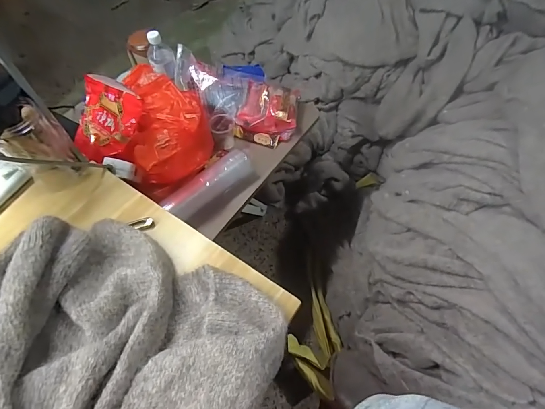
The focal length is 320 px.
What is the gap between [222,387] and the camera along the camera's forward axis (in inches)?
14.91

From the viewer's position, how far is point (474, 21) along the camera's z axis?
1.022m

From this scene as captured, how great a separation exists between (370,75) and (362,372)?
995 mm

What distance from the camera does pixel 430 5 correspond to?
1.050m

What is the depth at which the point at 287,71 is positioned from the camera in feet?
5.088

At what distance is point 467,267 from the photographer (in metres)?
0.716

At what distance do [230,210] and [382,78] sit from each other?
780mm

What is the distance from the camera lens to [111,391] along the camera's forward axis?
14.69 inches

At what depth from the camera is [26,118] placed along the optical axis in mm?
499

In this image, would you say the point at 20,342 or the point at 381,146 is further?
the point at 381,146

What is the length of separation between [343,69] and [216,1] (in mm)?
1457

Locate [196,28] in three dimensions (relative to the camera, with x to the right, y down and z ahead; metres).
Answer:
(-0.526, -1.211, 2.221)

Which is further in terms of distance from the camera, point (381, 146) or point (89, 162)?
point (381, 146)

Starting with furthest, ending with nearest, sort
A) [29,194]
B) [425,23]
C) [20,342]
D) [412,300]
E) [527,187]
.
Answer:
[425,23] → [412,300] → [527,187] → [29,194] → [20,342]

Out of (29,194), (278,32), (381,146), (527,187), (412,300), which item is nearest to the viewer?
(29,194)

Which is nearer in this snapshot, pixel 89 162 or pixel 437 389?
pixel 89 162

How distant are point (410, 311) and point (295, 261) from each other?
49.1cm

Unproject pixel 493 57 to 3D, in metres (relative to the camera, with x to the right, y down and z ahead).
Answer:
(0.668, -0.445, 0.975)

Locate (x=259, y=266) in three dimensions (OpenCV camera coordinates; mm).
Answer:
(-53, 242, 1262)

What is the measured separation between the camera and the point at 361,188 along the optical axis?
1.287 metres

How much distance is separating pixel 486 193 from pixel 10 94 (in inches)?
36.12

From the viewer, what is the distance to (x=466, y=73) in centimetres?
98.7

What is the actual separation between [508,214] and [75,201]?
0.897 m
